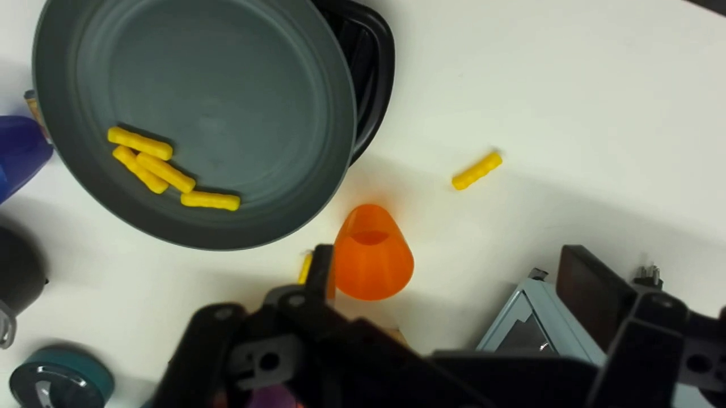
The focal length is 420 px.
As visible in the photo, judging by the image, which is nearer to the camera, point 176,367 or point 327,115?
point 176,367

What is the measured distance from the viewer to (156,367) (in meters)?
0.539

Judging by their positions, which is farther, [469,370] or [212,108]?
[212,108]

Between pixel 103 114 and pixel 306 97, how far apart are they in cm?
18.1

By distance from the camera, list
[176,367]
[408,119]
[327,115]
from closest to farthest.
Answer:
1. [176,367]
2. [327,115]
3. [408,119]

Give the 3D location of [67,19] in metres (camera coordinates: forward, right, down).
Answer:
(0.328, -0.234, -0.146)

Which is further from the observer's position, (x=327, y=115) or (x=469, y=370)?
(x=327, y=115)

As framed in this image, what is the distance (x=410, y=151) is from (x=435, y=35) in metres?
0.107

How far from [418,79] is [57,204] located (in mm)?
386

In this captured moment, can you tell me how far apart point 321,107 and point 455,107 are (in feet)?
0.413

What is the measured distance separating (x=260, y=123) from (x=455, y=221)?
0.224 m

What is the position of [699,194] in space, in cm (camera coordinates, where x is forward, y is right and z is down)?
(43.1, 34.6, -1.1)

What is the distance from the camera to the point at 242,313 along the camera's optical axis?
0.365ft

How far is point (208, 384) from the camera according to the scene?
0.084 meters

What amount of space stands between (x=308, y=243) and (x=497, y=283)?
22.3cm

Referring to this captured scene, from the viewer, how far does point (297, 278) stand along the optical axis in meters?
0.478

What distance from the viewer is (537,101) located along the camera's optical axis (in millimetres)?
388

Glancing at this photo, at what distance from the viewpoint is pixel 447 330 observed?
51.7 centimetres

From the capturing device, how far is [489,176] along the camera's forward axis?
42.2 centimetres

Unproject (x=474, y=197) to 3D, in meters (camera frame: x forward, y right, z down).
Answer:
(0.433, 0.114, -0.007)

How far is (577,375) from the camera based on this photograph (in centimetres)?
8.9

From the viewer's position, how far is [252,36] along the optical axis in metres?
0.343

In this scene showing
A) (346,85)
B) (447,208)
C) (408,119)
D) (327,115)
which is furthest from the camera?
(447,208)
